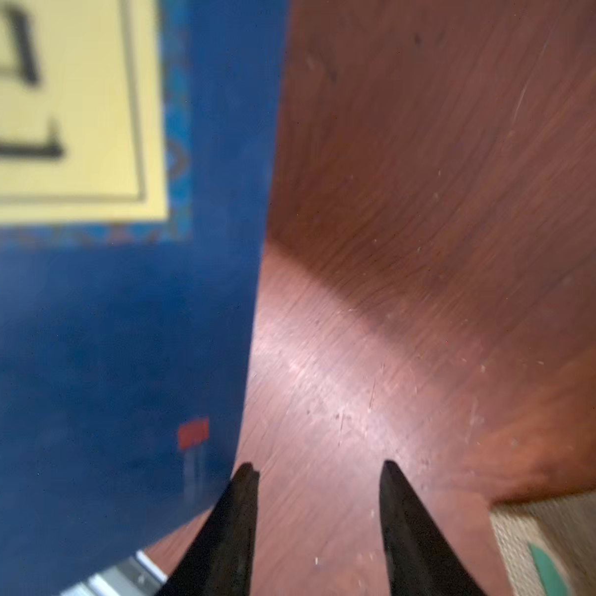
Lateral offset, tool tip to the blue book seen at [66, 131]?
Left: 0.035 m
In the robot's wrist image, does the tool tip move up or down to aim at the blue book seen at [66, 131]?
Up
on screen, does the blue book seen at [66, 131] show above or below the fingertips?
Above
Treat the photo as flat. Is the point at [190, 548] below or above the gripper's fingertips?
Below
